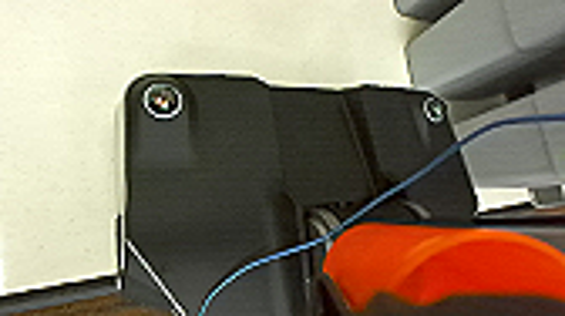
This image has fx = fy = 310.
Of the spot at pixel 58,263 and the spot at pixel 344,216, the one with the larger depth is the spot at pixel 58,263.
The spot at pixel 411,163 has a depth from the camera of 59.6 cm.
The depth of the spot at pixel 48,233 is 61.2 cm.
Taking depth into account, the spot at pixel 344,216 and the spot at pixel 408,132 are 29.1 cm apart.
